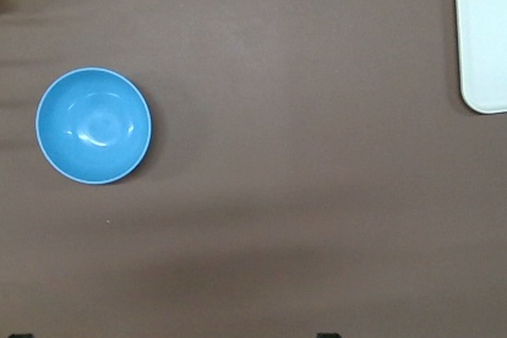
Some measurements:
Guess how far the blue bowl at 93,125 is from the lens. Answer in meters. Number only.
0.589
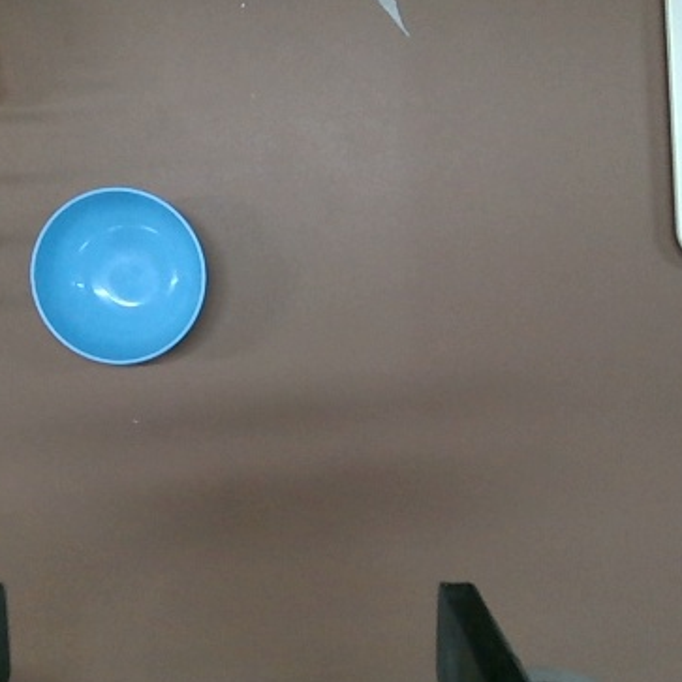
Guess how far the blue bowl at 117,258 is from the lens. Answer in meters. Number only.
0.592
